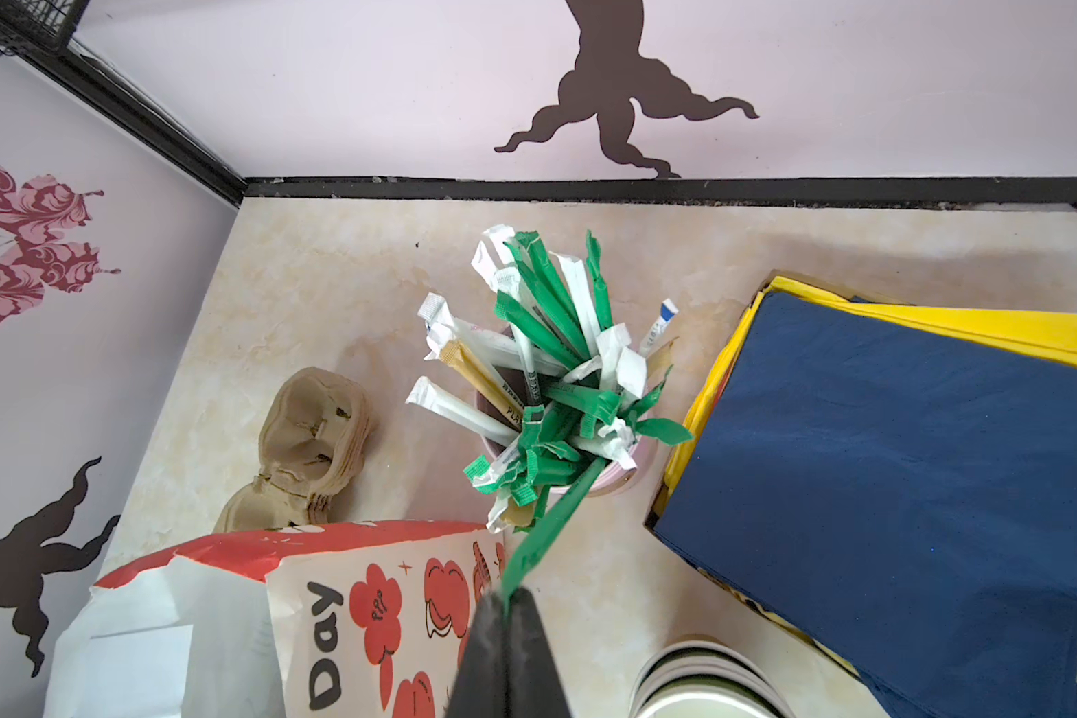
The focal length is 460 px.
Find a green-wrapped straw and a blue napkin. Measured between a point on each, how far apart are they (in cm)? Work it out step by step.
Green-wrapped straw: at (595, 271), depth ≈ 23.7 cm
Blue napkin: at (911, 480), depth ≈ 28.9 cm
Difference across the image ≈ 23.8 cm
Depth difference = 28.9 - 23.7 = 5.2 cm
Total distance = √(difference across the image² + depth difference²) = √(23.8² + 5.2²) = 24.4 cm
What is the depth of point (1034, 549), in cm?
25.7
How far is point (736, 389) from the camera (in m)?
0.348
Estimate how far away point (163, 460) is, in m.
0.586
